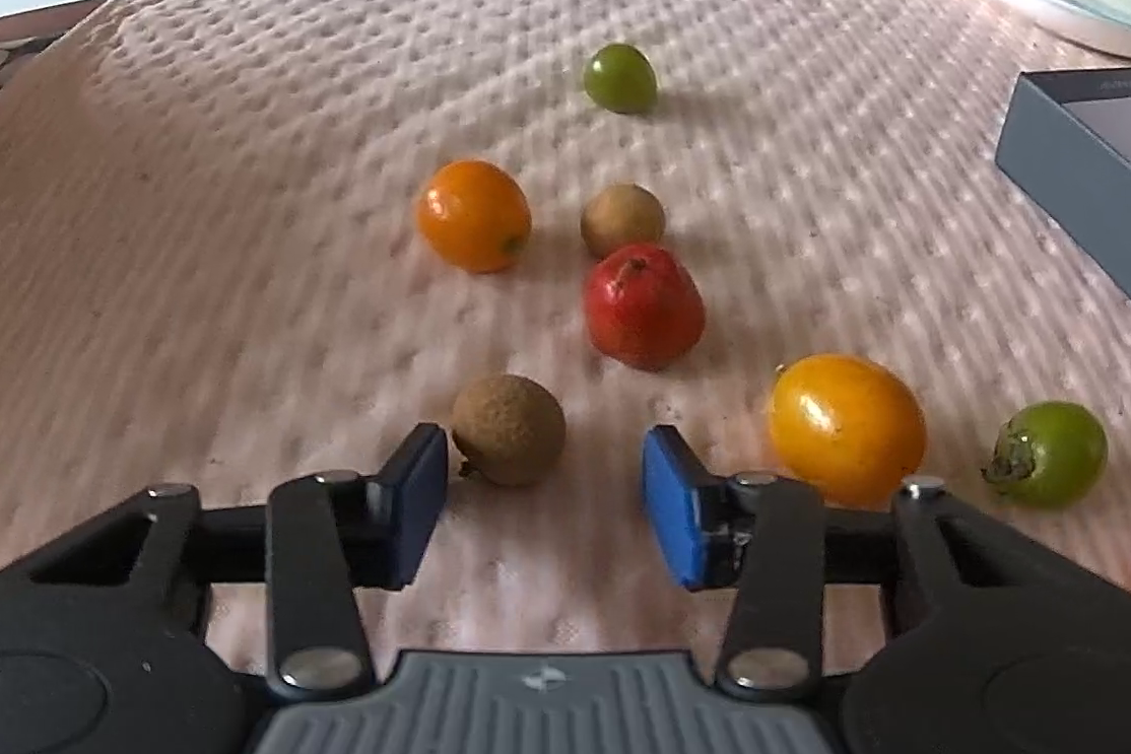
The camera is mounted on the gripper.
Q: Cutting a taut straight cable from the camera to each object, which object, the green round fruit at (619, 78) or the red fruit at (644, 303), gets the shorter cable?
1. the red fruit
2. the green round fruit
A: 1
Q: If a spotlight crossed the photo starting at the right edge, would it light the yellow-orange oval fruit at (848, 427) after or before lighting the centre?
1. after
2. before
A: 2
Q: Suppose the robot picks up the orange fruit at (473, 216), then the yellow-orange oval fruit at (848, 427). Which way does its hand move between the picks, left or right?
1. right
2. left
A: 1
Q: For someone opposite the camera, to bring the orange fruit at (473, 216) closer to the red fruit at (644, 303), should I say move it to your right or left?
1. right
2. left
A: 2
